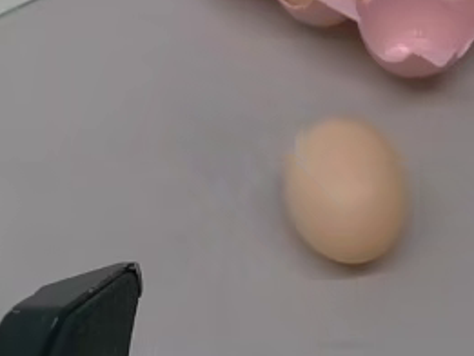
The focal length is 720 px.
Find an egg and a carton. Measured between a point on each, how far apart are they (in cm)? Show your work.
Egg: at (344, 189), depth ≈ 21.0 cm
Carton: at (407, 11), depth ≈ 28.7 cm
Difference across the image ≈ 8.4 cm
Depth difference = 28.7 - 21.0 = 7.7 cm
Total distance = sqrt(difference across the image^2 + depth difference^2) = sqrt(8.4^2 + 7.7^2) = 11.4 cm
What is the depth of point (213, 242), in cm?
23.5
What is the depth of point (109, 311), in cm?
8.9
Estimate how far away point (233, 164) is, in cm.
25.5
